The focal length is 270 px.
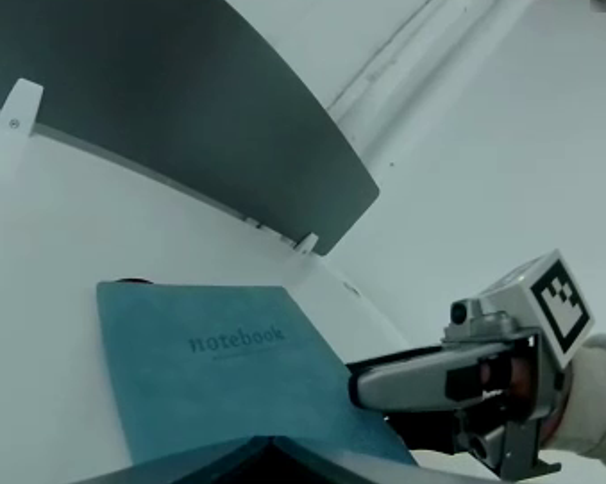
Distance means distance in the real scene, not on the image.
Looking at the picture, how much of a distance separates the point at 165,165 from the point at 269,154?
0.587 feet

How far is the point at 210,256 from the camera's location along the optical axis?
1.053ft

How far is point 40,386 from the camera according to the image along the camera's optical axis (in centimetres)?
7.8

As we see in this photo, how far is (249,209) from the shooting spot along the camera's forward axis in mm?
533

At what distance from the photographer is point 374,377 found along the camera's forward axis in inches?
5.84

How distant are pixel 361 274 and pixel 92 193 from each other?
751mm

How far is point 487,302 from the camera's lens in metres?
0.193

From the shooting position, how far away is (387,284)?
828 millimetres

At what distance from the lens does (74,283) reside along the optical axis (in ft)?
0.466

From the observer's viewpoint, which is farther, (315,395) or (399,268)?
(399,268)

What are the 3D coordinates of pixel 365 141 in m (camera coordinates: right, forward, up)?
(0.181, 0.793, 0.292)

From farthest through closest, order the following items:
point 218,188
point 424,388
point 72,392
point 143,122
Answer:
1. point 218,188
2. point 143,122
3. point 424,388
4. point 72,392

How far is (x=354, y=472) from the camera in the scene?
0.201ft

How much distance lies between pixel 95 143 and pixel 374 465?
42.3 cm

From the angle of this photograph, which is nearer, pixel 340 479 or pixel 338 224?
pixel 340 479

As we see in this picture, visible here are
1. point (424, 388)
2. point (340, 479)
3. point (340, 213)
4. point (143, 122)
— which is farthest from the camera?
point (340, 213)

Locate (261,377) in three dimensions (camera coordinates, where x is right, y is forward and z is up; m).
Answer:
(-0.024, 0.146, -0.081)

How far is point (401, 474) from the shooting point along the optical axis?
0.058m

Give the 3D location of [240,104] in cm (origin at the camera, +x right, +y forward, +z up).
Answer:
(-8.8, 39.7, 21.0)

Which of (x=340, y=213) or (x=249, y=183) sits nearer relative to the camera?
(x=249, y=183)

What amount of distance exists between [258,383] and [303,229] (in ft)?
1.762

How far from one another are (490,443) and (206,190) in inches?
19.11
